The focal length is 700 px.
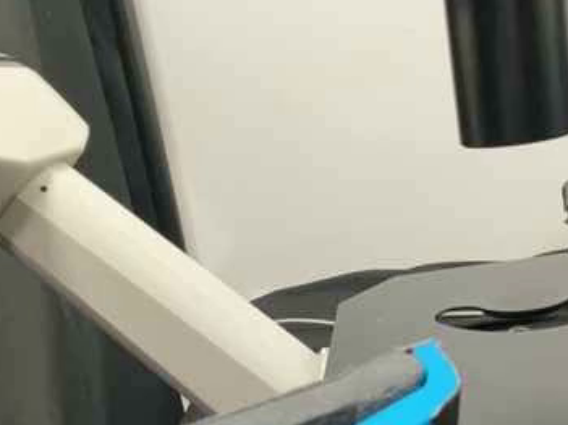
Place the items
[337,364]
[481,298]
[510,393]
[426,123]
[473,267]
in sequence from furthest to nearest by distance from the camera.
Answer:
[426,123] → [473,267] → [481,298] → [337,364] → [510,393]

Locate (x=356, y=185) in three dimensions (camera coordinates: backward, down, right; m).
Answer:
(-0.985, -0.038, 0.102)

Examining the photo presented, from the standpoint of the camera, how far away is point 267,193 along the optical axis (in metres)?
1.018

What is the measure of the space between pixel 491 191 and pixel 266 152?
316mm

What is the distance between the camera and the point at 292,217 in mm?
1016

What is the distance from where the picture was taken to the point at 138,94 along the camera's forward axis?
101.0 cm

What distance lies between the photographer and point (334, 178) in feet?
3.252

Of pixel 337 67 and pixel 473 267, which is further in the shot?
pixel 337 67

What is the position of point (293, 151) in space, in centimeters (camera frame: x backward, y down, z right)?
(-99.8, -8.5, 1.4)

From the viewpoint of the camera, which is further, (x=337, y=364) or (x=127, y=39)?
(x=127, y=39)

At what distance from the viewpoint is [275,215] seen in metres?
1.021

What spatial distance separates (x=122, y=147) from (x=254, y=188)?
7.45 inches

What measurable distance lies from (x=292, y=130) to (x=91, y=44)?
296 mm

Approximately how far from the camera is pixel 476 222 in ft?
3.139

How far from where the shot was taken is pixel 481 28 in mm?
247

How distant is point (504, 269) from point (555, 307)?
0.063 m

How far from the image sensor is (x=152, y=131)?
1017mm

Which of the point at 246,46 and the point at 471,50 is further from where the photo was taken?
the point at 246,46

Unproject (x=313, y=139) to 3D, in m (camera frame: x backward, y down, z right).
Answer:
(-0.988, -0.100, 0.041)

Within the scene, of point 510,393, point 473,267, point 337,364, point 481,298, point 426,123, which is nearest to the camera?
point 510,393

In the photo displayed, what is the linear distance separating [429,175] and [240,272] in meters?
0.312

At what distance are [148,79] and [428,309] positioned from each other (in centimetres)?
77.1

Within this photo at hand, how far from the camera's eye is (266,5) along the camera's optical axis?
97.2 cm
